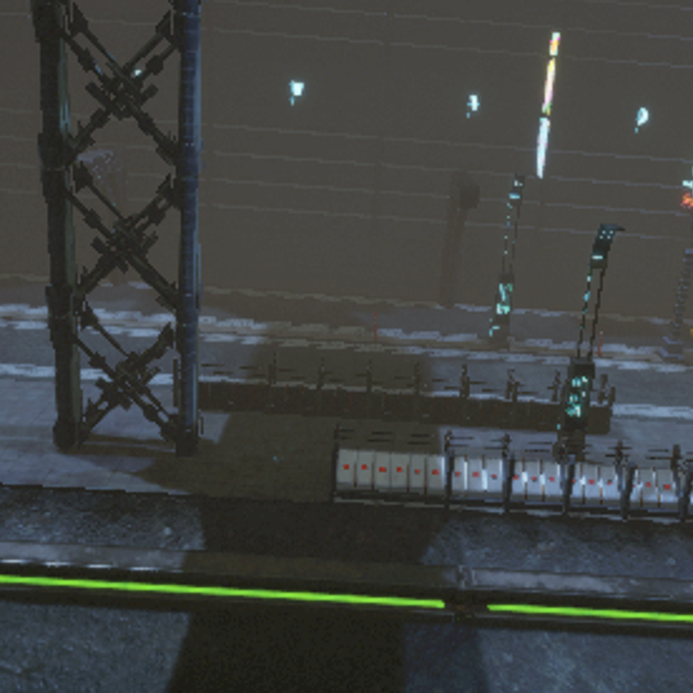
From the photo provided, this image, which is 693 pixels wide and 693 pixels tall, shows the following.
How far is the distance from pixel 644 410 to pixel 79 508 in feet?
47.0

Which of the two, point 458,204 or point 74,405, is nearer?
point 74,405

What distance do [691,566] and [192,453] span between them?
10574 millimetres

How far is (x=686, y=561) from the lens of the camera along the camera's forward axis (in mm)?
15965

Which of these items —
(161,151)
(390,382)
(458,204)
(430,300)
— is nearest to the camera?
(161,151)

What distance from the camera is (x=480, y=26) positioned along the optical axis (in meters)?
26.5

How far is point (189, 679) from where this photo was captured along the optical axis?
13.2 metres

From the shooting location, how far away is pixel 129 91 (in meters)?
15.1

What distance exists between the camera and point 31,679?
1311cm

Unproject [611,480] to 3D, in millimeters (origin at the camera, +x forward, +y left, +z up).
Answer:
(16524, -5525, -2755)

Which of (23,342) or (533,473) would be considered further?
(23,342)

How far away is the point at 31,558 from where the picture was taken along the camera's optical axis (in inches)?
582

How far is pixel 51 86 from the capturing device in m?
15.2

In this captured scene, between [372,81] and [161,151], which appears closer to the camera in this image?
[161,151]

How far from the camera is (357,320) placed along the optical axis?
27.4 m

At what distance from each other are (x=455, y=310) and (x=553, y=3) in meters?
11.0

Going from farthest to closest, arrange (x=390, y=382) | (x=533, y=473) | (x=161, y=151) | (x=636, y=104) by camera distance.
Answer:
(x=636, y=104) → (x=390, y=382) → (x=533, y=473) → (x=161, y=151)

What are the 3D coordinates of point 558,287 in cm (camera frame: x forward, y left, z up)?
(2969, -803, 226)

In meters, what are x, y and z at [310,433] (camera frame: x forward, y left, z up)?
(19.16, 0.81, -2.00)

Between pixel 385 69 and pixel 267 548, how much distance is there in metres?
18.1

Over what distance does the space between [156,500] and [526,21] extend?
2004 centimetres

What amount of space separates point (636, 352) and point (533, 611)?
13.5 meters

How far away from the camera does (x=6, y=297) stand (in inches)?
1084
